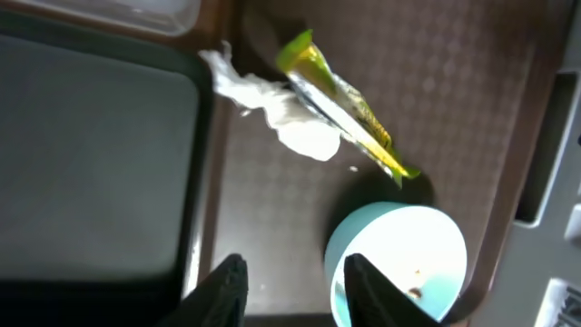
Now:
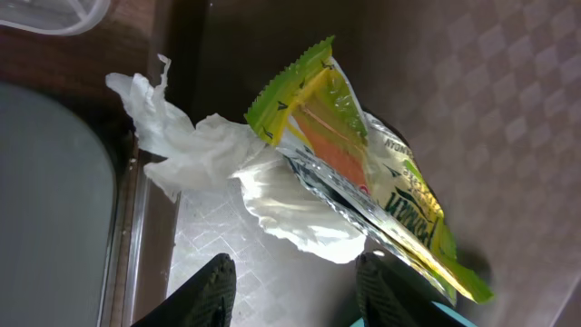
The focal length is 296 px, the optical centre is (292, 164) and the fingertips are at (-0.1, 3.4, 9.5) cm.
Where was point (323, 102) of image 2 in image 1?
[309, 61]
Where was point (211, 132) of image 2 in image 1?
[251, 80]
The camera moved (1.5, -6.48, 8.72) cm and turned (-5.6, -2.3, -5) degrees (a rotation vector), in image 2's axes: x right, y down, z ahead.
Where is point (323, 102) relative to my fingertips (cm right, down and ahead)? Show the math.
Same point in image 1: (309, 61)
Lens distortion: small
Corrected for the turn = (309, 61) rotated by (5.6, 2.3, 5) degrees = (332, 29)
Shift in y = 29 - 102 = -73 px
Pixels from centre = 29 - 164 = -135 px
Depth = (focal length * move down - pixels from centre * move ahead) / shift = (296 * (-6.48) - (-135) * 8.72) / (-73) = (-1918.08 - (-1177.2)) / (-73) = -740.88 / (-73) = 10.1 cm
Right of the camera = (x - centre x) * depth / focal length = (323 - 292) * 10.1 / 296 = 1.1 cm
Down from the camera = (y - centre y) * depth / focal length = (102 - 164) * 10.1 / 296 = -2.1 cm
From the fingertips = (right, down, depth) - fingertips = (1.1, -2.1, 10.1) - (-0.1, 3.4, 9.5) = (1.2, -5.5, 0.6) cm
Between the fingers? no
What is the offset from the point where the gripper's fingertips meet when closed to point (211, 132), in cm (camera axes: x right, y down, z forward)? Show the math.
Same point in image 1: (251, 80)
Lens distortion: small
Corrected for the turn = (251, 80) rotated by (5.6, 2.3, 5) degrees = (271, 45)
Shift in y = 45 - 132 = -87 px
Pixels from centre = 45 - 164 = -119 px
Depth = (focal length * move down - pixels from centre * move ahead) / shift = (296 * (-6.48) - (-119) * 8.72) / (-87) = (-1918.08 - (-1037.68)) / (-87) = -880.4 / (-87) = 10.1 cm
Right of the camera = (x - centre x) * depth / focal length = (211 - 292) * 10.1 / 296 = -2.8 cm
Down from the camera = (y - centre y) * depth / focal length = (132 - 164) * 10.1 / 296 = -1.1 cm
From the fingertips = (right, down, depth) - fingertips = (-2.8, -1.1, 10.1) - (-0.1, 3.4, 9.5) = (-2.7, -4.5, 0.6) cm
Between the fingers? no
